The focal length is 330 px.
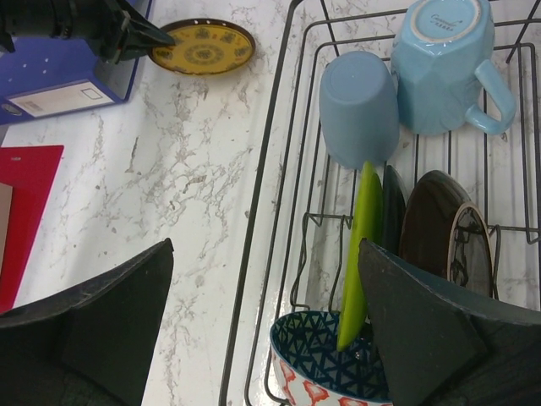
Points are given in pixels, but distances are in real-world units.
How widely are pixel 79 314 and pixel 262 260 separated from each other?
0.31 metres

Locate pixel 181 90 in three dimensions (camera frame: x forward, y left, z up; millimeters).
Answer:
(509, 136, 175)

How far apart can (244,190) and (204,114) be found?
0.469 ft

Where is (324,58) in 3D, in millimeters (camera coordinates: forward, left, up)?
(436, -73, 192)

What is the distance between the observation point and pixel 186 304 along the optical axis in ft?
1.31

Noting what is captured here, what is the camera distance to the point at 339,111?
268mm

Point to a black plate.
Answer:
(390, 216)

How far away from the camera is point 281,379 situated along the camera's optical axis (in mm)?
227

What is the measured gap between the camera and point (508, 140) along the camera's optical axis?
329mm

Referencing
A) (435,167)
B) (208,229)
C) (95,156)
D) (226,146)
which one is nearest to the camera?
(435,167)

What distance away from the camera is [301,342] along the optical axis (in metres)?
0.28

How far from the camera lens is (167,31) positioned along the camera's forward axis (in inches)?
18.67

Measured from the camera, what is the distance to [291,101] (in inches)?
17.06

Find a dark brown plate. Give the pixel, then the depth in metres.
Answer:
(435, 220), 0.213 metres

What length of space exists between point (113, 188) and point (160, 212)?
0.339 feet

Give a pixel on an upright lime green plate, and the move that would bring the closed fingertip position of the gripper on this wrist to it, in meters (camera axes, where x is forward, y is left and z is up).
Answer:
(364, 216), offset (0.086, -0.070, 0.012)

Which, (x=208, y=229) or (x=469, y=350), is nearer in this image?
(x=469, y=350)

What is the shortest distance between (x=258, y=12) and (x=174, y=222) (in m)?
0.34

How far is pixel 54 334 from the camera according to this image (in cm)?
6.7

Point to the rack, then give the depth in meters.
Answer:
(254, 220), 0.392 meters

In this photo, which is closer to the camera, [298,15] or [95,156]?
[298,15]
